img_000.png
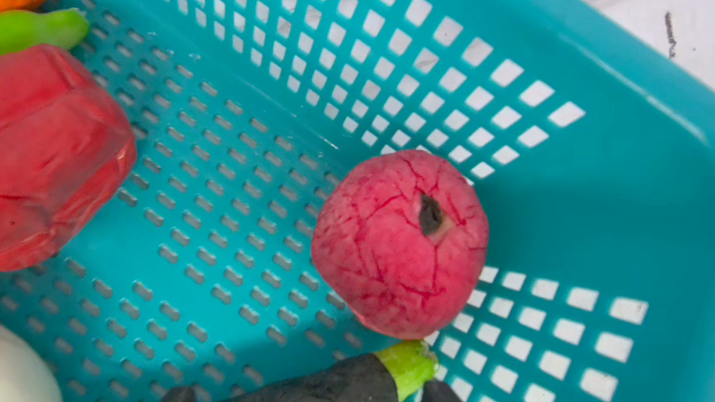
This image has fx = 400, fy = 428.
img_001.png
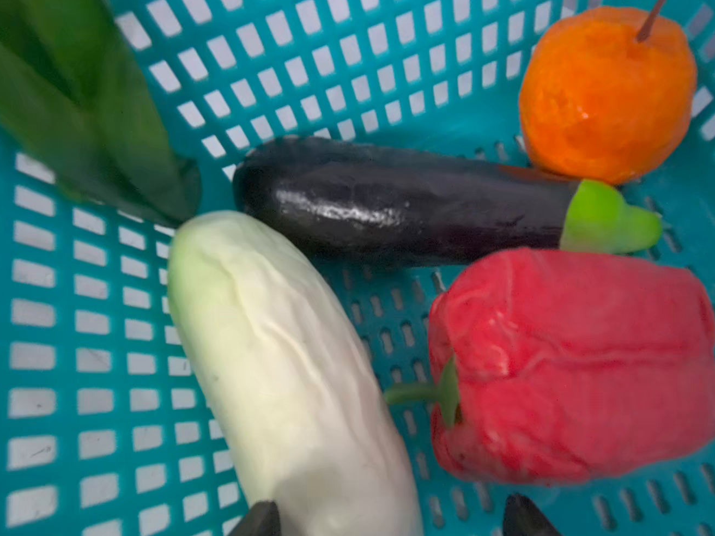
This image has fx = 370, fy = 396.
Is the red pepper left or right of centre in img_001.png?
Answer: right
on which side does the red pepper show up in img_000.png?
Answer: left
